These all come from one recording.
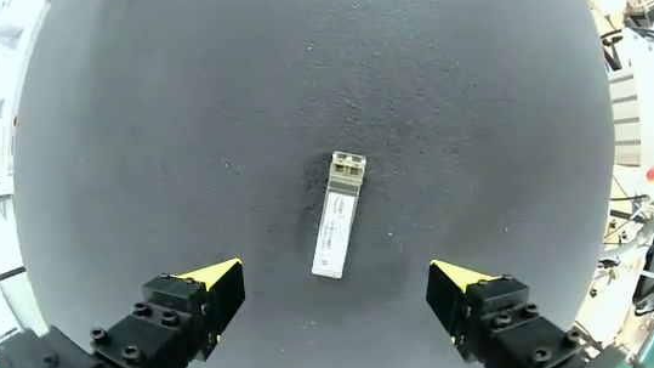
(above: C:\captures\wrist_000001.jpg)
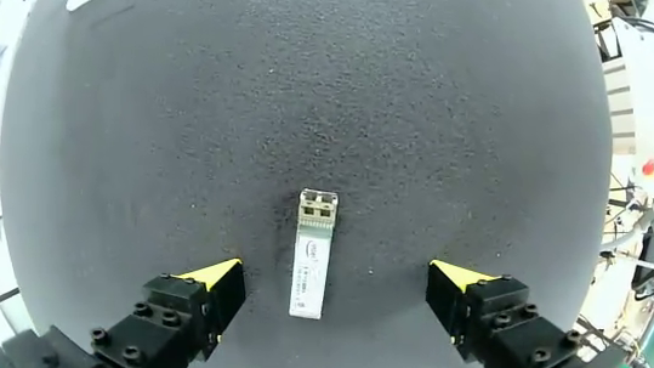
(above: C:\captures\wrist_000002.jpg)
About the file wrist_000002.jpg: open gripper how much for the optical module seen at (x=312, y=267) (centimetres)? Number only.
1.3
